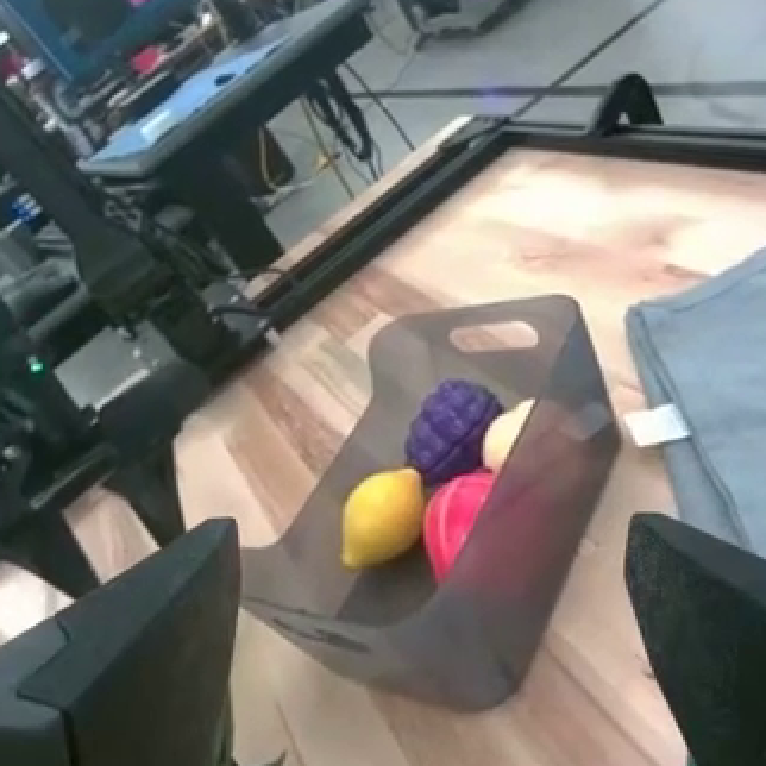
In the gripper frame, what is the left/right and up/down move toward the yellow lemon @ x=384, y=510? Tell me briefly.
You'd move 0.001 meters to the right and 0.138 meters down.

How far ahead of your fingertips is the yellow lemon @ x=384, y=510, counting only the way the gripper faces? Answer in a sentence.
Along the tool axis, the yellow lemon @ x=384, y=510 sits beyond the tool tip by 0.268 meters.

